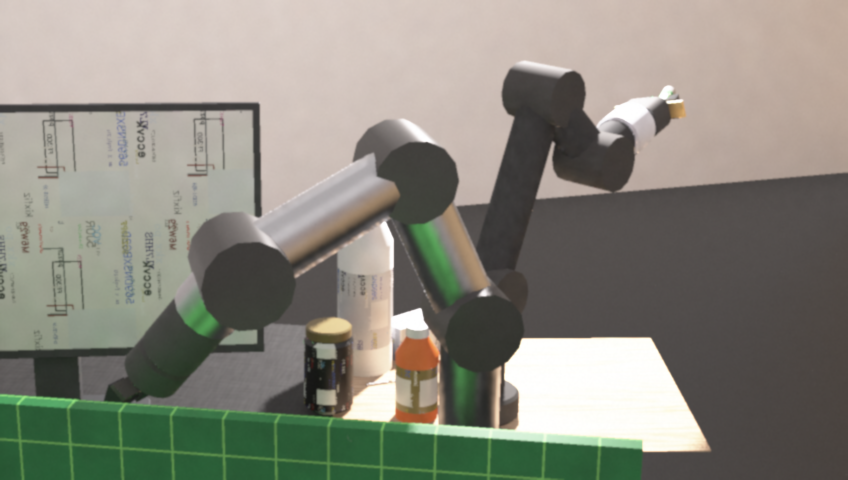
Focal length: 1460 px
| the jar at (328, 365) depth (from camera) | 188 cm |
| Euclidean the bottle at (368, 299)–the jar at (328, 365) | 14 cm |
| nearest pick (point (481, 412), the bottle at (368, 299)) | point (481, 412) |
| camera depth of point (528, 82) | 183 cm |
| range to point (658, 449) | 183 cm |
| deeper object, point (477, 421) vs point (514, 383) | point (514, 383) |
